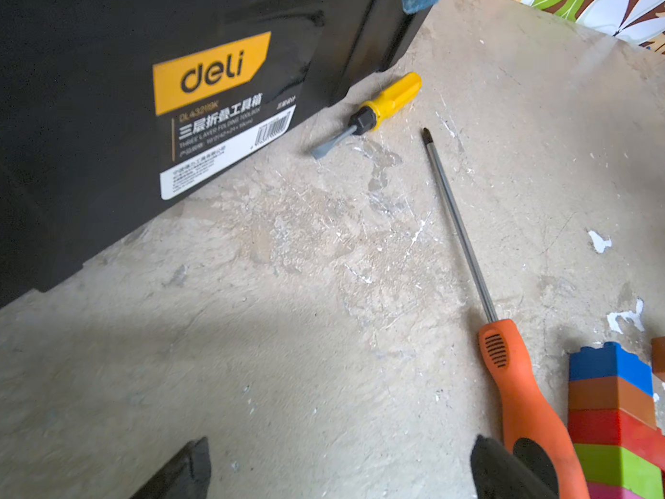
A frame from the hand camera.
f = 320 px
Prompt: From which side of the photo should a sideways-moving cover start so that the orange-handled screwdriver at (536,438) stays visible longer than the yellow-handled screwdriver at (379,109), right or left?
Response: left

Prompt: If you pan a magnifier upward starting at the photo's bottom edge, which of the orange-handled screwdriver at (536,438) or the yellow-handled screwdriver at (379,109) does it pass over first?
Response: the orange-handled screwdriver

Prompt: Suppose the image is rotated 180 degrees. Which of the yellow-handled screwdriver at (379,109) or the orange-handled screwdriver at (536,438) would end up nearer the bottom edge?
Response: the yellow-handled screwdriver

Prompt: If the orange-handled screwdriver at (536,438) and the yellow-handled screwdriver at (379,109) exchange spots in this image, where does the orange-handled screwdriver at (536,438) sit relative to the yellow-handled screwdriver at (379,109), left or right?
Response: left

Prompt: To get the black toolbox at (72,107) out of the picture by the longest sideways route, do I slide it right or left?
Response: right

